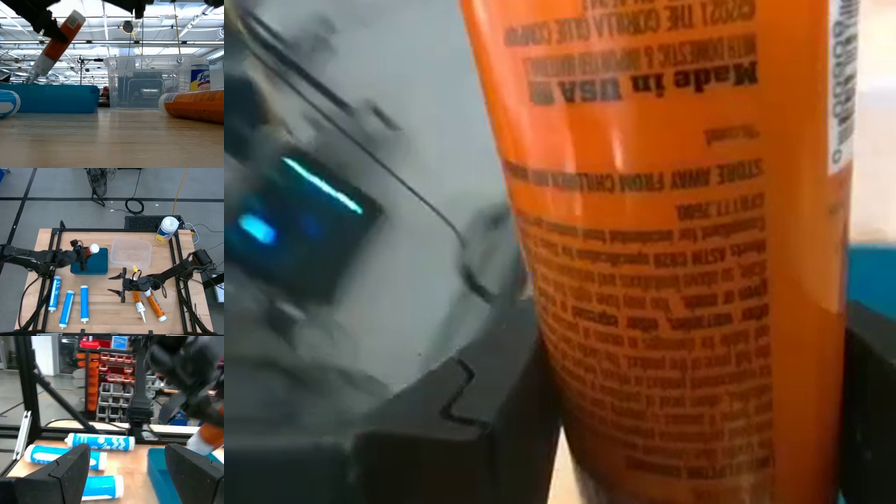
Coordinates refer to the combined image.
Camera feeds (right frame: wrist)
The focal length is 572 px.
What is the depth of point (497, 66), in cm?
6.5
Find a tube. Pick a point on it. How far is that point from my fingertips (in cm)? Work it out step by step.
Where the fingertips would meet: pixel (675, 299), depth ≈ 11.0 cm
Tube: pixel (671, 283), depth ≈ 6.4 cm
Ahead = object depth - fingertip depth = 6.4 - 11.0 = -4.6 cm
Right of the fingertips ≈ -0.5 cm
Down from the fingertips ≈ -1.0 cm
Distance = √(ahead² + right² + down²) = √((-4.6)² + (-0.5)² + (-1.0)²) = 4.7 cm
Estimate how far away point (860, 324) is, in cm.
8.2
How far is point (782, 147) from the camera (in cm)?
6.0
